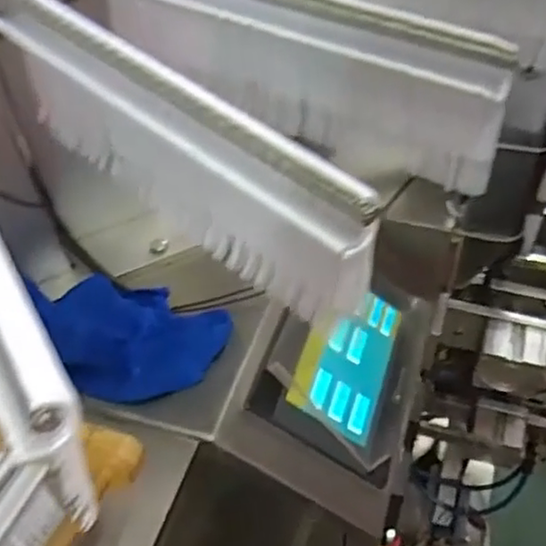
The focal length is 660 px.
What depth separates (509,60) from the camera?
262mm

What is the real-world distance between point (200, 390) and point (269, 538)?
73.9 cm

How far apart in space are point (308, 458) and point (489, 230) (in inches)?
10.65

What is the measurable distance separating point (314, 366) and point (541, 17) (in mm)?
322

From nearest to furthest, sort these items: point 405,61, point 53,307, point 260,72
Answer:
1. point 405,61
2. point 260,72
3. point 53,307

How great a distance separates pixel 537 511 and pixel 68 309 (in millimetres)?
1319

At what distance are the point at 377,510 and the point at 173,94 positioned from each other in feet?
1.394

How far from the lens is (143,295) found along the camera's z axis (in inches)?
21.79

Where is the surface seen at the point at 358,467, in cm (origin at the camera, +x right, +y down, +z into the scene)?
(7.1, 16.3, 54.8)

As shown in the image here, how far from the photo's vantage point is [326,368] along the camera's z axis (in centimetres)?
58.0

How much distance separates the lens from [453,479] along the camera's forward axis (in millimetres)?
1147

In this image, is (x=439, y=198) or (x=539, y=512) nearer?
(x=439, y=198)

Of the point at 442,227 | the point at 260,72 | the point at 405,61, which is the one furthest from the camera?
the point at 442,227

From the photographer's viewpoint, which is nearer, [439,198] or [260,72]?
[260,72]

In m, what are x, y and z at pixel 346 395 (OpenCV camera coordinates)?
(0.065, 0.109, 0.580)

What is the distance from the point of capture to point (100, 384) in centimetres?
51.0

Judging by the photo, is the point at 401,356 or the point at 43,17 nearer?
the point at 43,17

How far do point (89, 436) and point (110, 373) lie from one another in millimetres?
150

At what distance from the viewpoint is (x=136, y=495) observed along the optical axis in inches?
18.52

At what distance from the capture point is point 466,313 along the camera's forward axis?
31.06 inches

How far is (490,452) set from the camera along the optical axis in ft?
3.090

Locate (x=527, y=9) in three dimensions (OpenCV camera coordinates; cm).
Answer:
(13.9, -14.3, 35.7)

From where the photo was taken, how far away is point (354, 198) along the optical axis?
211 millimetres
